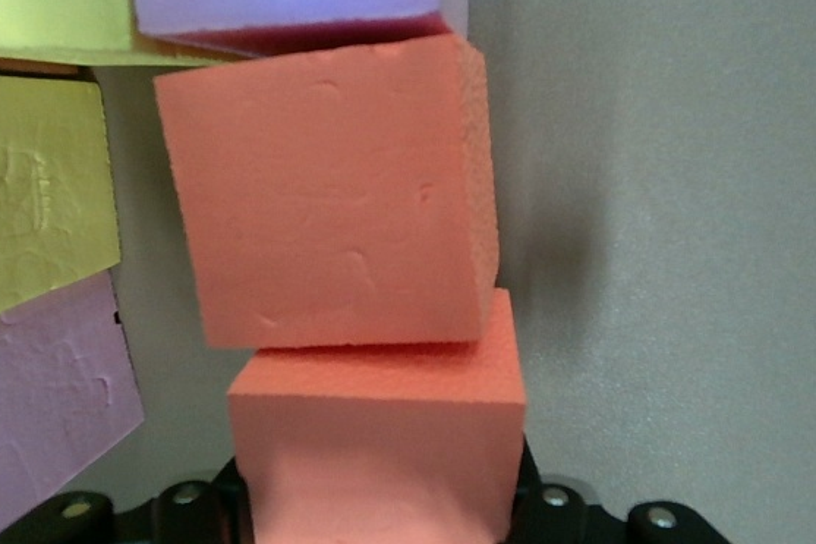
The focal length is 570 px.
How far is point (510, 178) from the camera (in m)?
0.160
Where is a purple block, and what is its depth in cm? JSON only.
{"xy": [47, 395], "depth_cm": 16.4}
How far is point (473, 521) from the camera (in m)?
0.119
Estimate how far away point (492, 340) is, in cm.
12.9
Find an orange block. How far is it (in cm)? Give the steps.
Location: (380, 452)
Edge pixels: (240, 471), (522, 436)
Apparent size = sqrt((522 - 240)**2 + (471 - 436)**2) = 284 px
Actual size ~ 6.0 cm
Distance = focal length * actual size / apparent size = 570 * 6.0 / 284 = 12.0 cm
